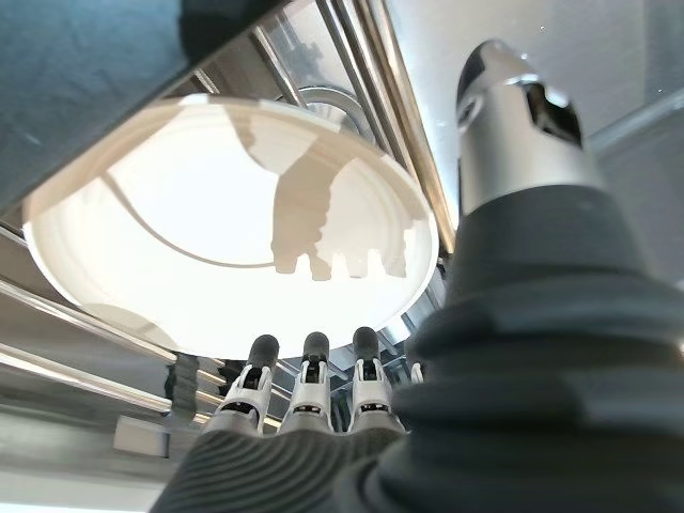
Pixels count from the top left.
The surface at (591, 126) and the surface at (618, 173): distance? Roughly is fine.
I get 3 in.
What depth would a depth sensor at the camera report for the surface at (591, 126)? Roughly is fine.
Approximately 15 in.
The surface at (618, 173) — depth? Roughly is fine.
13 in, roughly.
